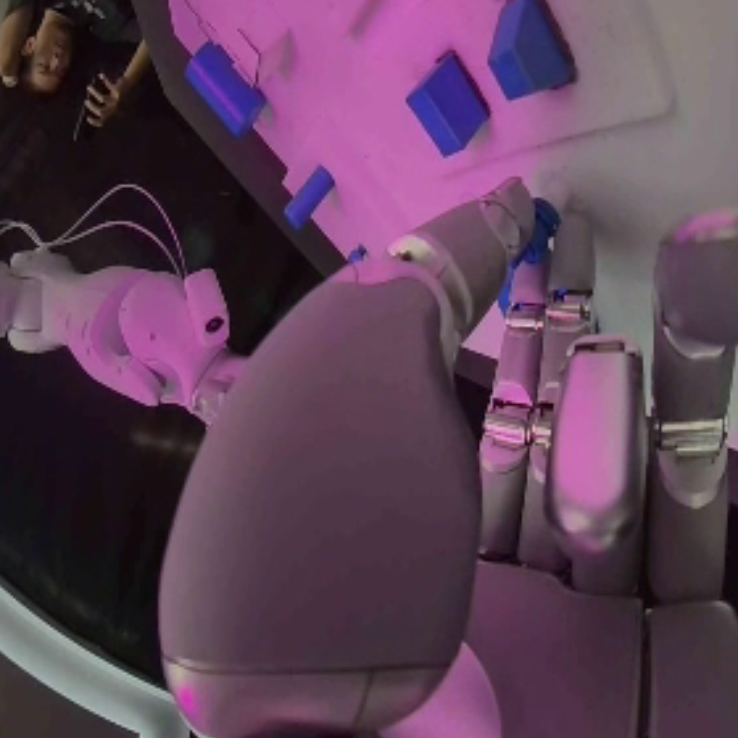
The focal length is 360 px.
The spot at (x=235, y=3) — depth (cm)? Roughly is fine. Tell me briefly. The distance from the camera to the spot at (x=235, y=3) is 15 centimeters.
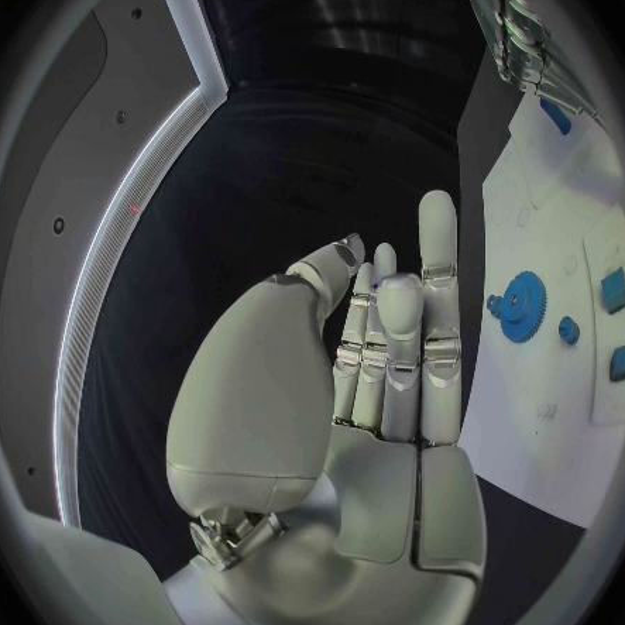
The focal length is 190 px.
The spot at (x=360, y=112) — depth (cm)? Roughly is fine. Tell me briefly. The distance from the camera to the spot at (x=360, y=112) is 82 centimeters.
